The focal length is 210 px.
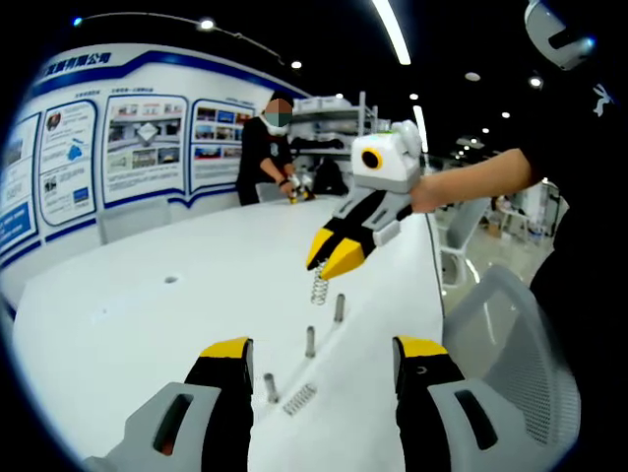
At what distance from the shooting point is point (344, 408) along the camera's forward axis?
0.631ft

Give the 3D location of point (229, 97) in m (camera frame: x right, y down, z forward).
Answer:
(-1.062, -1.743, 2.044)

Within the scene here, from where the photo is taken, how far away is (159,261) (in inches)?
20.44

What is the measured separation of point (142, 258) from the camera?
0.519 meters

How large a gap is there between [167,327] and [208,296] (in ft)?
0.409

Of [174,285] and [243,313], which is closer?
[243,313]

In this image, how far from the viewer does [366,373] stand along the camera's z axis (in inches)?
9.63

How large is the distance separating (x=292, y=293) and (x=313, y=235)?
0.408m

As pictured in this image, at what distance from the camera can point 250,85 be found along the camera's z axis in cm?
222.8

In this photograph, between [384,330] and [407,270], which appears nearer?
[384,330]

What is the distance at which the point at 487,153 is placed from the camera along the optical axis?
152.55 inches

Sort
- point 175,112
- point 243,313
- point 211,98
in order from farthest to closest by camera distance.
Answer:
1. point 211,98
2. point 175,112
3. point 243,313

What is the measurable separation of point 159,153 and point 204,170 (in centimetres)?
61.1

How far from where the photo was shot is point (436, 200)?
0.815ft

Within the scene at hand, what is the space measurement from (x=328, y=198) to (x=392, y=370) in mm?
1646

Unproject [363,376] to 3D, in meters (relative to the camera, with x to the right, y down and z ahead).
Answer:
(0.069, 0.198, 0.241)

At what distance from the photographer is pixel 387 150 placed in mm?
197

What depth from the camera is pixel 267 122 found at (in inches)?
53.39

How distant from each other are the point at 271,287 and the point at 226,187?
7.630 feet

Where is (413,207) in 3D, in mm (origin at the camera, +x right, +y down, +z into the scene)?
(135, -40, 260)

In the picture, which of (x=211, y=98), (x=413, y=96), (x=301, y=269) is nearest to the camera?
(x=301, y=269)

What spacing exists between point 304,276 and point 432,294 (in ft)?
1.061

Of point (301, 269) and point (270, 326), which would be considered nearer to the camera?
point (270, 326)
